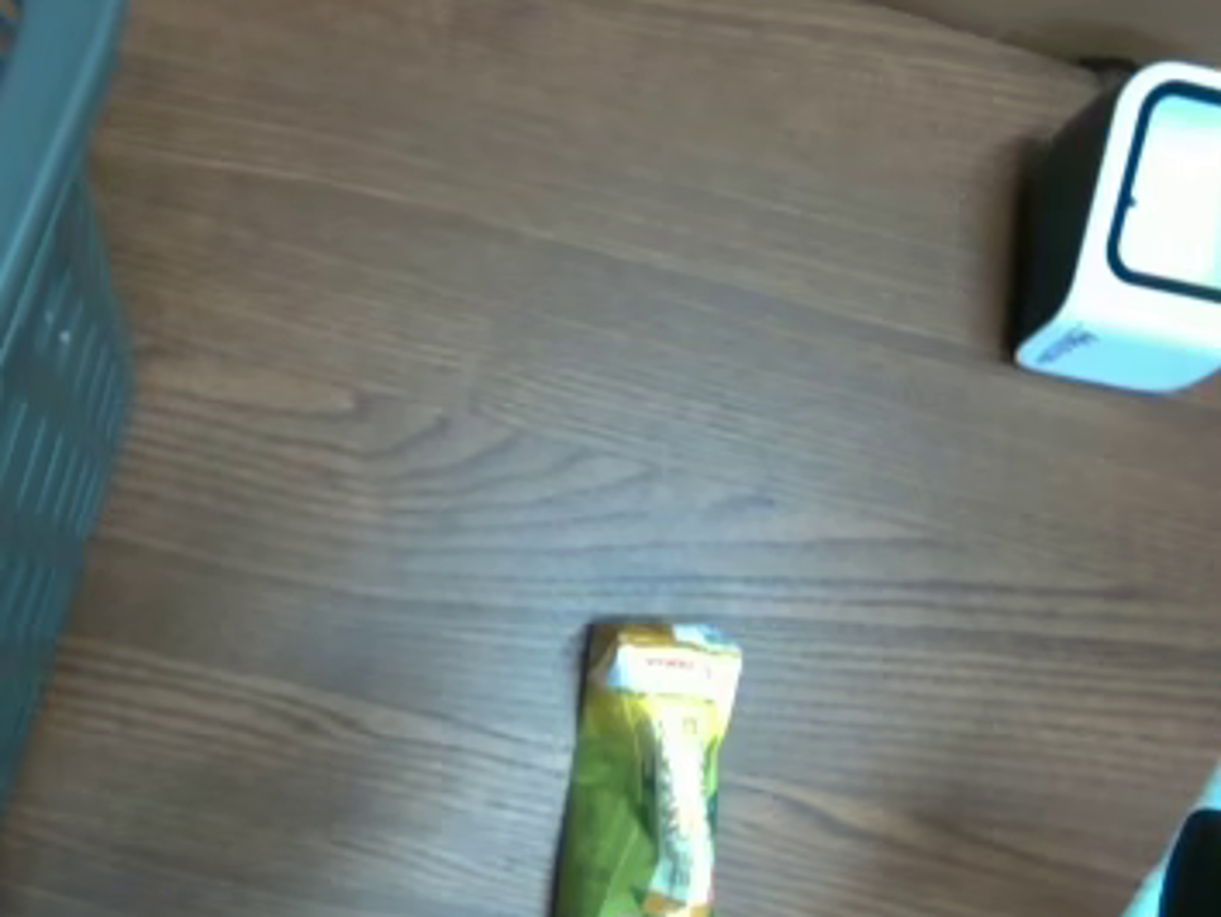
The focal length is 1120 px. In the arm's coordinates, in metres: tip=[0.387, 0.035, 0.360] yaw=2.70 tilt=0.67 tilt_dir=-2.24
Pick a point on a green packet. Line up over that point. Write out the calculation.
Green packet: pixel (632, 908)
Going straight down, the gripper lands at: (385, 733)
Error right in the image ≈ 0.092 m
Error up in the image ≈ -0.062 m
Image right, in the arm's axes = (cos(yaw), sin(yaw)) = (cos(2.70), sin(2.70)) = (-0.904, 0.427)
Image up, in the arm's axes = (-sin(yaw), cos(yaw)) = (-0.427, -0.904)
Move = error right × image right + error up × image up = 0.092 × (-0.904, 0.427) + (-0.062) × (-0.427, -0.904) = (-0.057, 0.095) m
Target = tip + move = (0.387, 0.035) + (-0.057, 0.095) = (0.330, 0.130) m
Length of the move = √((-0.057)² + 0.095²) = 0.111 m
Lined up before moving (within 0.02 m)? 0.111 ≥ 0.02, so no
